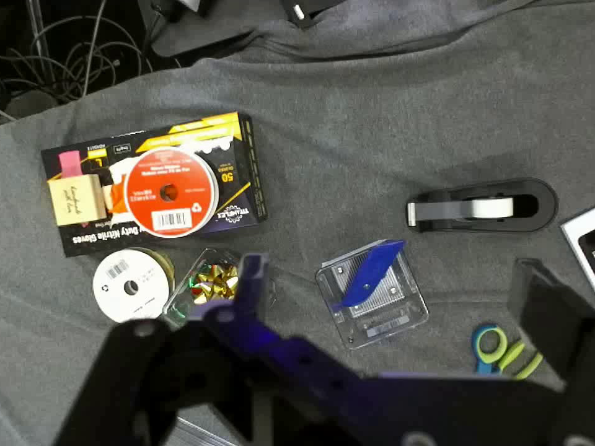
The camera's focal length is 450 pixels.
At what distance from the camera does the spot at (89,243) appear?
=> The z-distance from the camera to the spot at (89,243) is 552 mm.
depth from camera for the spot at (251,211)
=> From the lens, the spot at (251,211) is about 534 mm away.
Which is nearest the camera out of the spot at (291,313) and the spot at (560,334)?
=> Between the spot at (291,313) and the spot at (560,334), the lens is nearest to the spot at (560,334).
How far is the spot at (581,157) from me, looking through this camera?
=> From where the picture was taken, the spot at (581,157) is about 547 mm away.
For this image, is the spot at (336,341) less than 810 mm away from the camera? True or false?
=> True.
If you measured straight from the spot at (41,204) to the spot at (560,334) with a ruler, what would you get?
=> The real-world distance between the spot at (41,204) and the spot at (560,334) is approximately 639 mm.
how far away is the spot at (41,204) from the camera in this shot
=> The camera is separated from the spot at (41,204) by 612 mm.
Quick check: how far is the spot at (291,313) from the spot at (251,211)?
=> Between the spot at (291,313) and the spot at (251,211), the distance is 157 mm.
